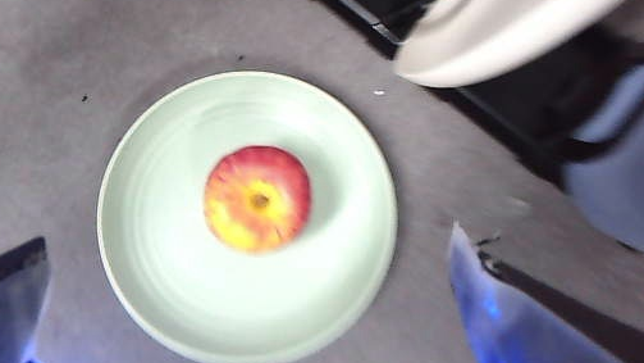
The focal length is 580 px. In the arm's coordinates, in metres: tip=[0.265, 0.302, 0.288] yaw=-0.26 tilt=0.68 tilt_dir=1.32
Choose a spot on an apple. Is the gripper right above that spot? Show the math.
Apple: at (259, 198)
Where the gripper would land: (254, 303)
Offset right in the image ≈ 0.002 m
Offset up in the image ≈ 0.059 m
Image right, in the arm's axes = (cos(yaw), sin(yaw)) = (cos(-0.26), sin(-0.26)) = (0.966, -0.257)
Image up, in the arm's axes = (-sin(yaw), cos(yaw)) = (0.257, 0.966)
Move = offset right × image right + offset up × image up = 0.002 × (0.966, -0.257) + 0.059 × (0.257, 0.966) = (0.017, 0.056) m
New position = tip + move = (0.265, 0.302) + (0.017, 0.056) = (0.282, 0.358) m
Distance to move = √(0.017² + 0.056²) = 0.059 m
Lined up (within 0.02 m)? 0.059 ≥ 0.02, so no
